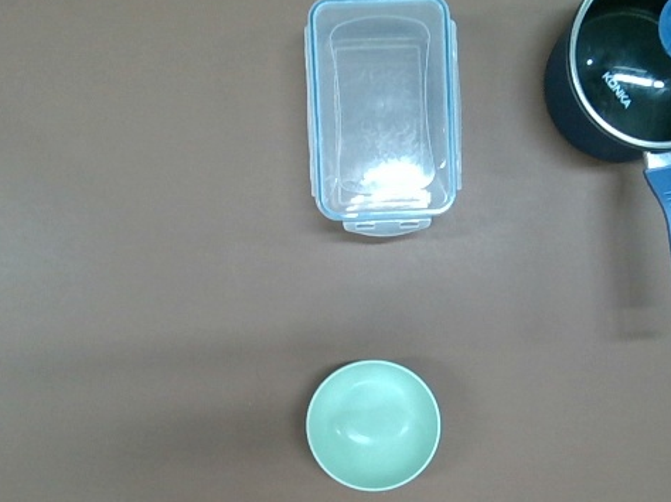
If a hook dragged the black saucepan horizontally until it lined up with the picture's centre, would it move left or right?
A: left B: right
A
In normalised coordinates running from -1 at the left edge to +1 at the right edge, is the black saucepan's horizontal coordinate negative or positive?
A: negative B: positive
B
